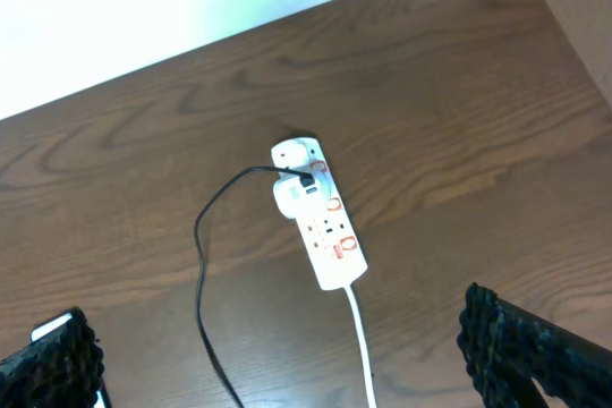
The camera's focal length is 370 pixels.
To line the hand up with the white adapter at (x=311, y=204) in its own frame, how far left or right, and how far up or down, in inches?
It's 2.1 inches right and 4.7 inches down.

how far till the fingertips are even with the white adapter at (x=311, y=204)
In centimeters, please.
Something like 34.0 centimeters.

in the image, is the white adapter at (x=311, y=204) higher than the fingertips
Yes.

